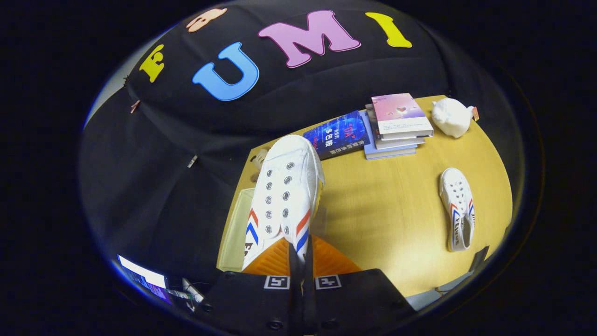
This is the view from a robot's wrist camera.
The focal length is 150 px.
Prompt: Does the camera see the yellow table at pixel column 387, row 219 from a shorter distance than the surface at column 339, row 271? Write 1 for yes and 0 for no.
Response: 0

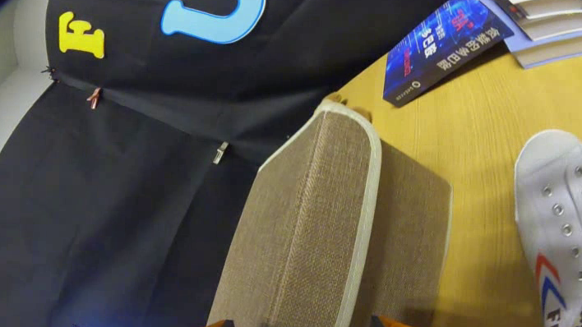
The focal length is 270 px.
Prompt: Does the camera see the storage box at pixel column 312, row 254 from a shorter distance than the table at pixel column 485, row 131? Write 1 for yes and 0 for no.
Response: 1

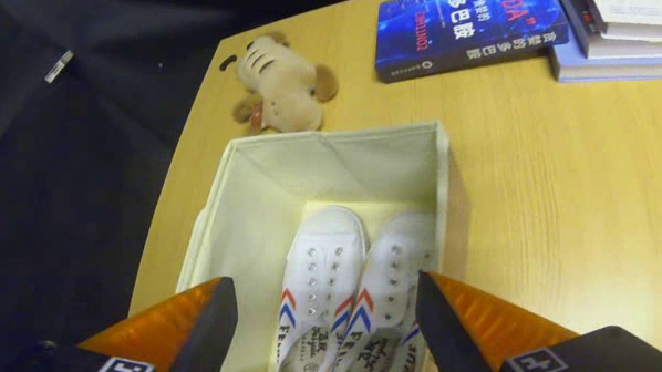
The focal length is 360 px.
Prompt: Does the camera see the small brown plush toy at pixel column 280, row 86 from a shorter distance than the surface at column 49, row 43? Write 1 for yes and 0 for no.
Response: 1

